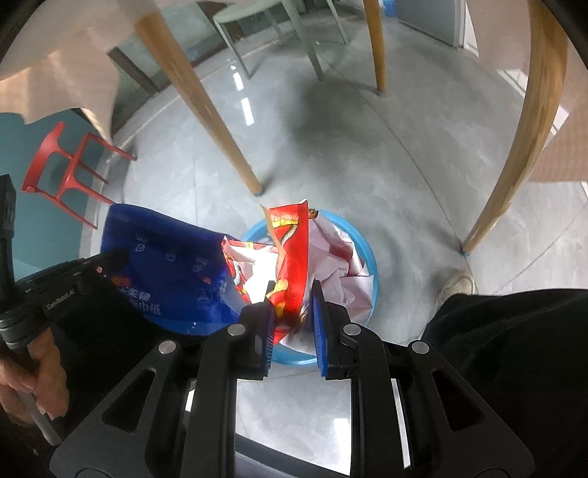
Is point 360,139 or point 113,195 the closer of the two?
point 360,139

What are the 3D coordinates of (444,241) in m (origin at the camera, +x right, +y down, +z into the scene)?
(0.408, 0.022, 0.512)

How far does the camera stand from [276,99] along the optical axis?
0.896 metres

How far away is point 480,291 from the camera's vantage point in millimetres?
434

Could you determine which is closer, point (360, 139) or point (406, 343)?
point (406, 343)

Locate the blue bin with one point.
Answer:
(367, 257)

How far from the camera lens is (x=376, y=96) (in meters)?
0.728

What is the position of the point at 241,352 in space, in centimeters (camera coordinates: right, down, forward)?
(-1.7, 4.0, 6.8)

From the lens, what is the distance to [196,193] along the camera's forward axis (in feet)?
2.831

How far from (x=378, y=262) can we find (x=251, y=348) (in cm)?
54.6

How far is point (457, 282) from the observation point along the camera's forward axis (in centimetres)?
43.5

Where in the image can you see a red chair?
(70, 165)

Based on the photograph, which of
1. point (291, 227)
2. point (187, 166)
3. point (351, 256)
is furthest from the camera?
point (187, 166)

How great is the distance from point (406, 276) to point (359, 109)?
60.9cm

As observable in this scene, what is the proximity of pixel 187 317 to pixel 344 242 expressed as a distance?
14.9 centimetres

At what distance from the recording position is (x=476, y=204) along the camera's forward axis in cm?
50.1

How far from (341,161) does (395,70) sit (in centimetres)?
59.7

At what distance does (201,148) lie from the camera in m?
0.952

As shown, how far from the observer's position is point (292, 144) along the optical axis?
0.773 m
